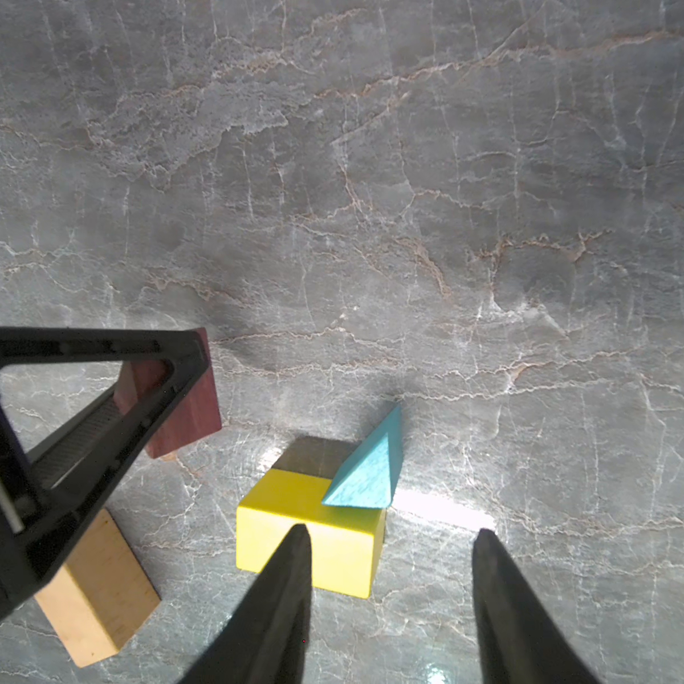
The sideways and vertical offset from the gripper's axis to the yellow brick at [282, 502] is 2 inches to the left and 2 inches down.
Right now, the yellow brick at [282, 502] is 3 inches from the gripper tips.
